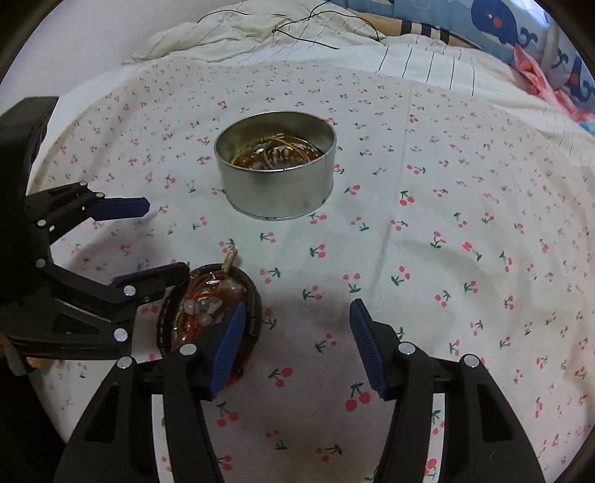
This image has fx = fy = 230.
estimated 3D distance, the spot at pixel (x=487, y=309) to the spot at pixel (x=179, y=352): 18.3 cm
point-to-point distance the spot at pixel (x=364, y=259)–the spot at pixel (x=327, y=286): 3.0 cm
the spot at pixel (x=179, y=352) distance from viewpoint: 7.0 cm
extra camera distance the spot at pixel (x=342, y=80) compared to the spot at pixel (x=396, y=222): 14.9 cm
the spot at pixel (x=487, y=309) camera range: 11.7 cm
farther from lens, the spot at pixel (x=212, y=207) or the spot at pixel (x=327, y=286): the spot at pixel (x=212, y=207)
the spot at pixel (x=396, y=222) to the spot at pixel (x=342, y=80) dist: 30.5 cm
